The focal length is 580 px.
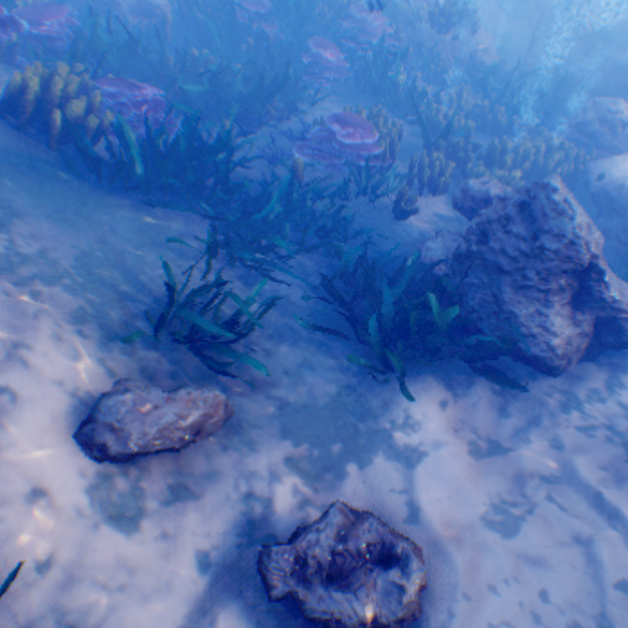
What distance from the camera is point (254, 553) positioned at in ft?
15.6

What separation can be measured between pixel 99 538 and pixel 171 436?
0.88 meters

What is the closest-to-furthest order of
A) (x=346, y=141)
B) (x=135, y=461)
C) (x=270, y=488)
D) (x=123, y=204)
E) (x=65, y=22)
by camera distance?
(x=135, y=461) → (x=270, y=488) → (x=123, y=204) → (x=346, y=141) → (x=65, y=22)

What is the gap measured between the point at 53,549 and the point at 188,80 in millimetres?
8574

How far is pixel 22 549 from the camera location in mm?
4047

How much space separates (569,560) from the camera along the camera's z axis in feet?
15.0

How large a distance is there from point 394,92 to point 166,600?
11.2m

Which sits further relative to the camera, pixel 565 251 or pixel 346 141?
pixel 346 141

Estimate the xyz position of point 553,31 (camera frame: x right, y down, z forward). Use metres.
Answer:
(8.06, -9.51, 18.21)

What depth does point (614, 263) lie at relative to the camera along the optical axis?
9.46m

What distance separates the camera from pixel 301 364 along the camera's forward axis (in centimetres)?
661

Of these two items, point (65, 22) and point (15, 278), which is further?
point (65, 22)

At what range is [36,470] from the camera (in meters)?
4.36

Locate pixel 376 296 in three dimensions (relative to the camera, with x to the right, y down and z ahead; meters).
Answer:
(0.81, -0.23, 7.09)

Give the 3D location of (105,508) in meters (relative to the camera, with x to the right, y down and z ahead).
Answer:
(-1.47, 1.41, 4.48)

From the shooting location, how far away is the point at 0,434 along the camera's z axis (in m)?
4.33

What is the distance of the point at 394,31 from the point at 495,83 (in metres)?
3.02

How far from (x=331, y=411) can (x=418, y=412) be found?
3.14ft

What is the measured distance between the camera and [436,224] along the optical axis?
9.48 metres

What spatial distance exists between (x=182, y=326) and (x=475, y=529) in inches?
140

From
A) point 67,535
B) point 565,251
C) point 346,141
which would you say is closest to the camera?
point 67,535

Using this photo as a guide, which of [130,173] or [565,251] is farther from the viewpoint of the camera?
[130,173]

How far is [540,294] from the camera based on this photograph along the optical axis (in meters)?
6.44
